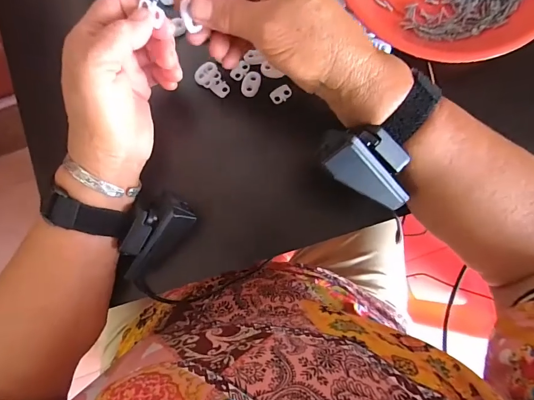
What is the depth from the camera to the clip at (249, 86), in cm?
32.0
